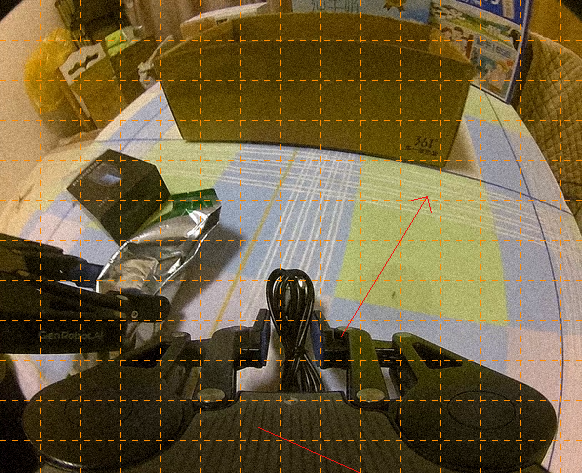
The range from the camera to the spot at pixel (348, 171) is 27.1 centimetres.
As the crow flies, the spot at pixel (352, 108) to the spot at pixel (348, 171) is 6.7 centimetres.
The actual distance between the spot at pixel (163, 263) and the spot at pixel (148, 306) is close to 3.2 centimetres.
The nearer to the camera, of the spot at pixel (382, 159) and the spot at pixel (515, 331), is the spot at pixel (515, 331).
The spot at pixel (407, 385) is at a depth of 6.6 centimetres.
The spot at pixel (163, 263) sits 16.7 centimetres from the camera.
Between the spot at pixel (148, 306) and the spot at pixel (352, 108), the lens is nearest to the spot at pixel (148, 306).
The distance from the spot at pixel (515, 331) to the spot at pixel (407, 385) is 18.2 centimetres.
